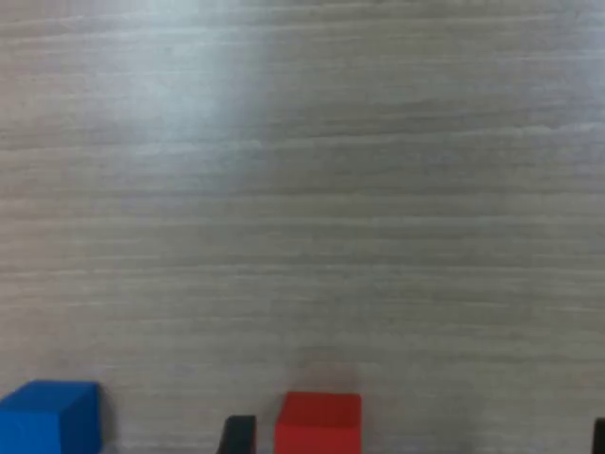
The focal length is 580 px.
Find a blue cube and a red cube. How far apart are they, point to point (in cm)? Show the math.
Blue cube: at (49, 416), depth ≈ 17.9 cm
Red cube: at (318, 423), depth ≈ 17.4 cm
Gap across the image ≈ 8.2 cm
Depth gap = 17.9 − 17.4 = 0.5 cm
Total distance = √(gap across the image² + depth gap²) = √(8.2² + 0.5²) = 8.2 cm
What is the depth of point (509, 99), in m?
0.182
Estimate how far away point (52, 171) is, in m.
0.199
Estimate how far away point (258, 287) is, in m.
0.196
